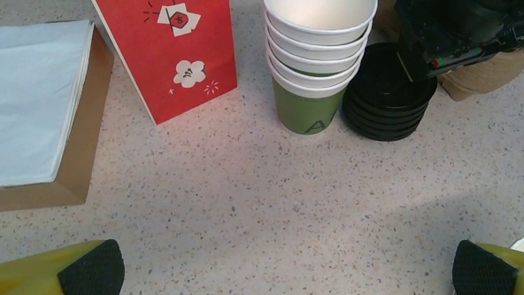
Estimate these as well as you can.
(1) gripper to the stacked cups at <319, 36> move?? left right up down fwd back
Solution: Right 2.1 cm, up 2.2 cm, forward 18.5 cm.
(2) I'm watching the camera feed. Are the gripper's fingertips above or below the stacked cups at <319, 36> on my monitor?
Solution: Below.
